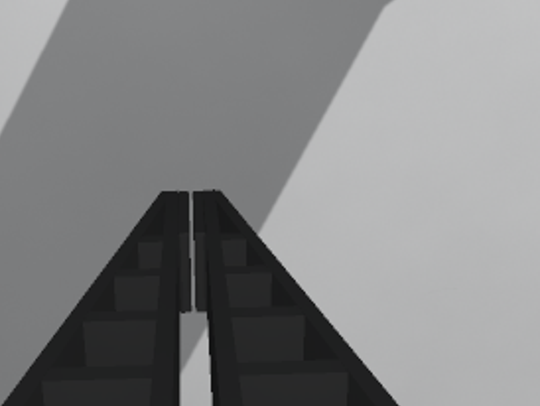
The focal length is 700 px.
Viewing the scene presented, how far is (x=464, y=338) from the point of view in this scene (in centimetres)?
20.5

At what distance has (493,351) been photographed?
208mm

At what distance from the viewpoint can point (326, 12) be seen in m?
0.163

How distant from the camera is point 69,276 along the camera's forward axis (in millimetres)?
183

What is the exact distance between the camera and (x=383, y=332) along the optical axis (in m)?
0.201
